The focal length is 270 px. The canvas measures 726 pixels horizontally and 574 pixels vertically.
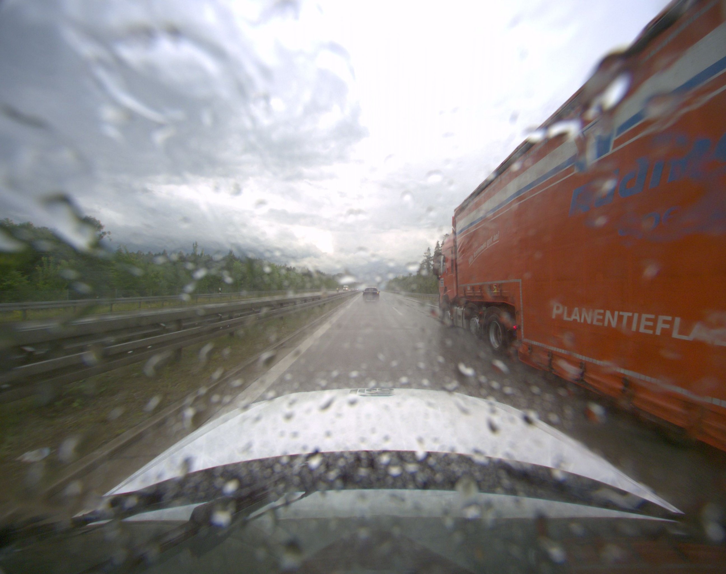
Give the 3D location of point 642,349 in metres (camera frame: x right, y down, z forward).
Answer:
(2.86, 0.66, 2.83)

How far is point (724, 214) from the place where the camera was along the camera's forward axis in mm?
2165

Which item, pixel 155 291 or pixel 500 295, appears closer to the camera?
pixel 500 295

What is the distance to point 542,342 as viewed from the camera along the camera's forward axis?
4.47m

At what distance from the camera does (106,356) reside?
3468mm

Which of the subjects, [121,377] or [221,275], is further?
[221,275]

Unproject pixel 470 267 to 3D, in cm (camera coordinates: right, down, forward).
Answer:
(278, -48, 739)

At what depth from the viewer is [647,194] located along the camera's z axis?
2737 mm

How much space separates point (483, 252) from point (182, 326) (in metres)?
6.70

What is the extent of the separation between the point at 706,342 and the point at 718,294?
417mm

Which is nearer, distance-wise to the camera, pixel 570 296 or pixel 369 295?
pixel 570 296

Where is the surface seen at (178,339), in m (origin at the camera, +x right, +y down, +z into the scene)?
(-3.37, 0.95, 4.82)

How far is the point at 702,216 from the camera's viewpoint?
2.32 metres

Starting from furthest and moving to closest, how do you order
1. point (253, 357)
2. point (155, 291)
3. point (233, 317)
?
point (155, 291)
point (233, 317)
point (253, 357)

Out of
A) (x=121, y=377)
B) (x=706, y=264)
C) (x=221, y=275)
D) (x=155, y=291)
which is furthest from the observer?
(x=221, y=275)

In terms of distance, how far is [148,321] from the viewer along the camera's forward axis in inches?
174

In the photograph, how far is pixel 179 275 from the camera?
26893 mm

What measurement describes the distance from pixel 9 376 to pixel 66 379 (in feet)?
1.63

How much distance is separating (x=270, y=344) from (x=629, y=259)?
718cm

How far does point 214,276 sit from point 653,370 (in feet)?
126

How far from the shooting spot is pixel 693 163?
93.1 inches

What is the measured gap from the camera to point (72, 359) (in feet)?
10.1

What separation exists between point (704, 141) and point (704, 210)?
1.85ft
